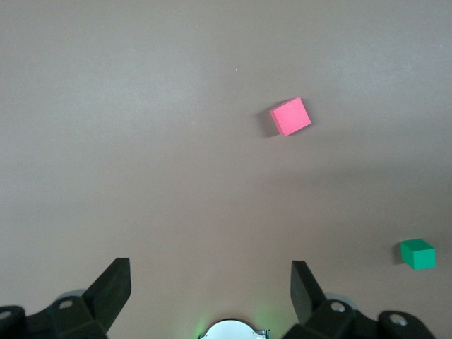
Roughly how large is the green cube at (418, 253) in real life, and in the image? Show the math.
True size ~ 7.2 cm
Edge pixels: (418, 239), (418, 269)
Apparent size = 269 - 239 = 30 px
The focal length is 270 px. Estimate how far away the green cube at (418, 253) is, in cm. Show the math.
Depth = focal length * true size / apparent size = 270 * 7.2 / 30 = 64.8 cm
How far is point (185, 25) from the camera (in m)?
0.573
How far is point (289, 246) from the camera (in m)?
0.679
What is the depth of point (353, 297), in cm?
70.8
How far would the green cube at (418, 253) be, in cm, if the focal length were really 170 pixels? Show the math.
Depth = focal length * true size / apparent size = 170 * 7.2 / 30 = 40.8 cm
